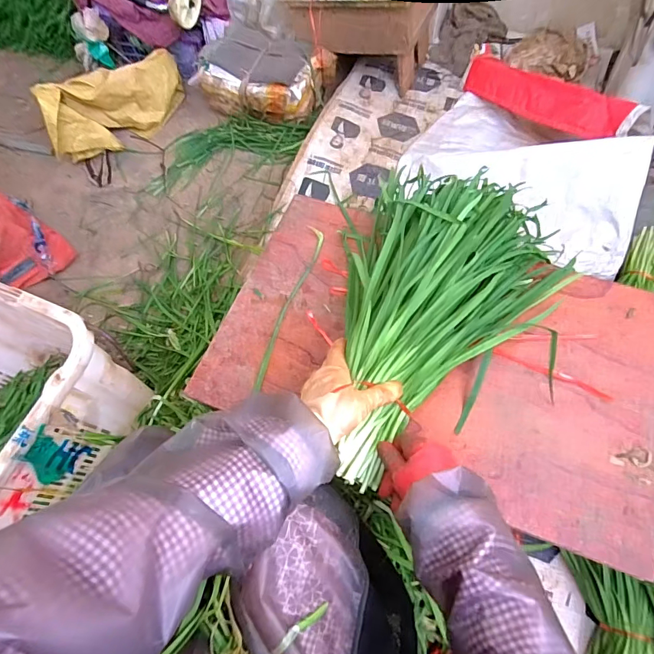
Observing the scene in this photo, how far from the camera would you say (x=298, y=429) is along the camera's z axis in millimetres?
385

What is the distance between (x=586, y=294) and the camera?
620 mm

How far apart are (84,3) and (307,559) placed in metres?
1.78

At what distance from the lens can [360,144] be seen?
125.6cm

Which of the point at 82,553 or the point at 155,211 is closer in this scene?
the point at 82,553

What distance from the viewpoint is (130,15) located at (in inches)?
53.33

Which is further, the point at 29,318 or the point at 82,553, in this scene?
the point at 29,318

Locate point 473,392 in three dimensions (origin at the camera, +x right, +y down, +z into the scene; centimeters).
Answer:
(19.1, 8.5, 54.0)

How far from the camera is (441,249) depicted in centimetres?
50.8

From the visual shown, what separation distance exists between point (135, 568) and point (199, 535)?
51 mm

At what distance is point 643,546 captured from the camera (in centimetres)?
46.5

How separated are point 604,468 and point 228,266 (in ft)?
3.08

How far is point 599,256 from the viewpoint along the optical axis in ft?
3.19

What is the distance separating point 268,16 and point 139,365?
118.9cm

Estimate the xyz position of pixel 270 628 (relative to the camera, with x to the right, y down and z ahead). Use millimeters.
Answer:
(-50, 267, 360)

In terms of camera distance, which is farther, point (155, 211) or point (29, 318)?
point (155, 211)

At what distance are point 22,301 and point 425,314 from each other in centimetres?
64.4

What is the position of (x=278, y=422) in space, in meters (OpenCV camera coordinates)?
(-0.046, 0.092, 0.396)

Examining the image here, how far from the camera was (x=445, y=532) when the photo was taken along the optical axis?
37.6 centimetres

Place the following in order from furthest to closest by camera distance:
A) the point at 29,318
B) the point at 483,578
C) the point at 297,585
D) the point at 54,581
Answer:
the point at 29,318 → the point at 297,585 → the point at 483,578 → the point at 54,581

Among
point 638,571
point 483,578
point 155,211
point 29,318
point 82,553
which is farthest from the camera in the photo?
point 155,211

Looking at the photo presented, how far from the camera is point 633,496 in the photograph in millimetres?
489

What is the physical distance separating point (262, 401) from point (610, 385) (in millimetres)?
461
